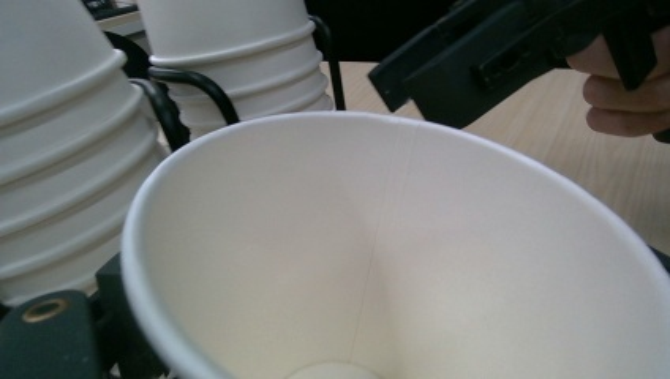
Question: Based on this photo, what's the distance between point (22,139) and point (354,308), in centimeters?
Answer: 11.1

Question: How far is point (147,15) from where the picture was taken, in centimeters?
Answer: 15.9

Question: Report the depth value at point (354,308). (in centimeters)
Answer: 11.4

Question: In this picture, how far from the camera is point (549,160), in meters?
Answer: 0.268

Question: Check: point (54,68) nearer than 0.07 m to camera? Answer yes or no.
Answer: No

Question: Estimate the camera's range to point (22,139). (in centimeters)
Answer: 9.7

